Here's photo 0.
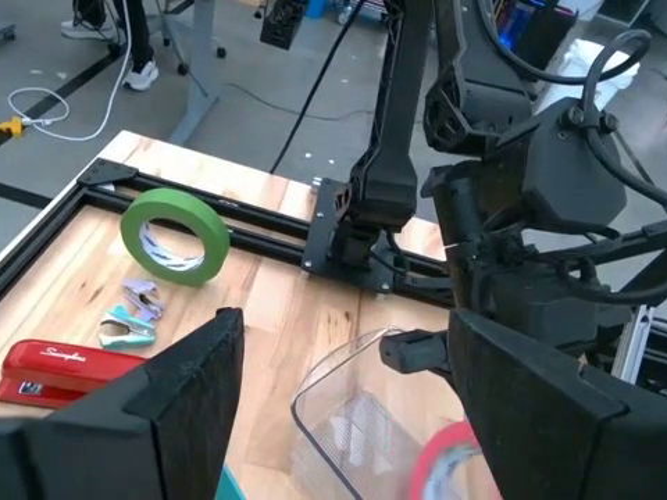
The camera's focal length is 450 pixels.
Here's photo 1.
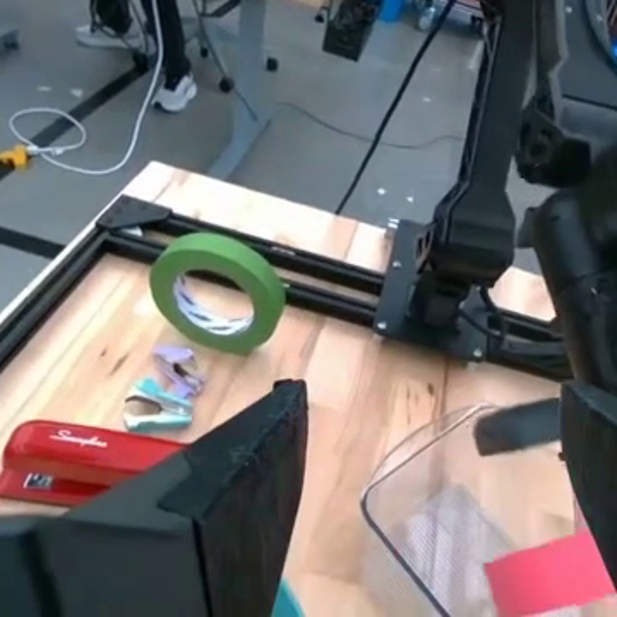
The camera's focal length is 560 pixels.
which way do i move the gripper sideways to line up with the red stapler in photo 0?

left

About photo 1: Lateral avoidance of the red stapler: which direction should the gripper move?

right

